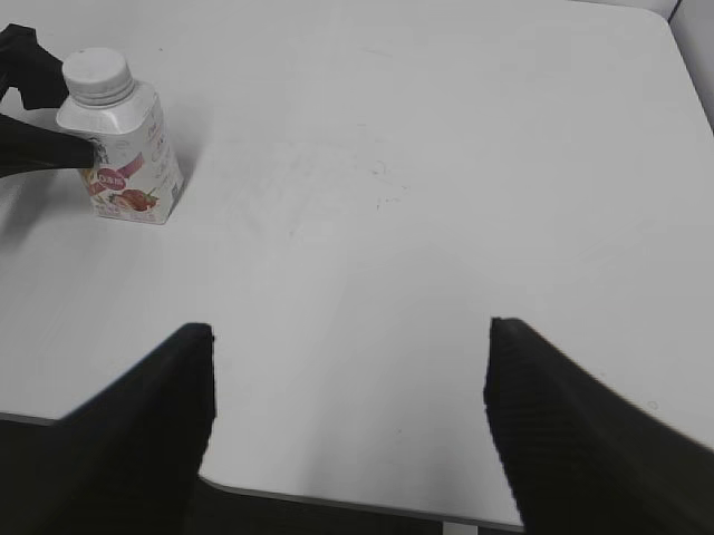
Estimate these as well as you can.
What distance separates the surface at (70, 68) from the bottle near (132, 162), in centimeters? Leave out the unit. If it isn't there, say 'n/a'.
7
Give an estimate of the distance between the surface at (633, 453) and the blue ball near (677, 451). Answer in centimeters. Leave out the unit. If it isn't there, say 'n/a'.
n/a
